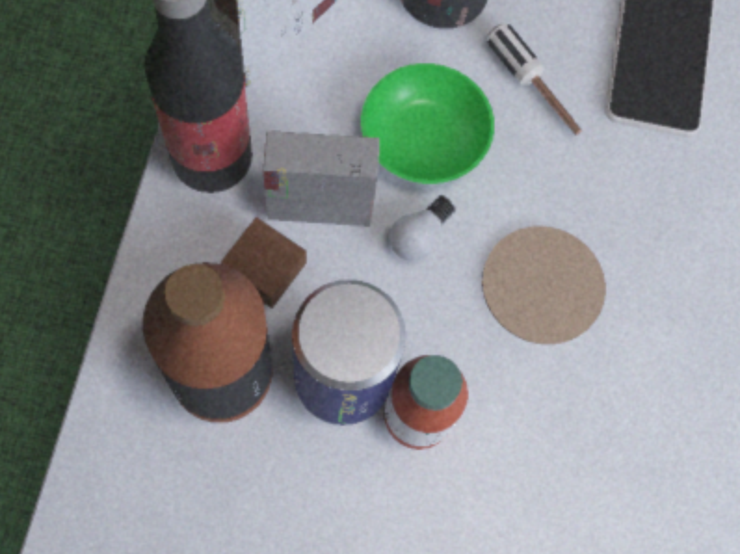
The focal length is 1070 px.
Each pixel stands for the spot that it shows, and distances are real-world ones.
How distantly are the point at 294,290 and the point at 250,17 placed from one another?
0.191 m

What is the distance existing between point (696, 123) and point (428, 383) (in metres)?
0.322

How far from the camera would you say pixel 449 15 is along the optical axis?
0.795 meters

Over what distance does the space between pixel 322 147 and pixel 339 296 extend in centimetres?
11.4

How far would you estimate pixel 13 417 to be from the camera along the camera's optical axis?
5.062 feet

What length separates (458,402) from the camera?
2.107 feet

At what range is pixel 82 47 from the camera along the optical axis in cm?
173.2

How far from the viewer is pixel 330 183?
693mm

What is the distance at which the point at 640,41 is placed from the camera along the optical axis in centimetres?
81.6

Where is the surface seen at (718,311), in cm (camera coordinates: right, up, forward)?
(24.3, -2.4, 76.2)

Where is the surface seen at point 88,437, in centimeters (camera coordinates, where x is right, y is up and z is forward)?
(-18.8, -10.7, 71.0)

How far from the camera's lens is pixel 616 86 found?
803mm

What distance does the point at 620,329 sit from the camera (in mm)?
754

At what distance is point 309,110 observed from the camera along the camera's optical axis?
2.600 ft

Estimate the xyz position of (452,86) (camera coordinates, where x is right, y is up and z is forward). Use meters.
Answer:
(0.061, 0.141, 0.788)
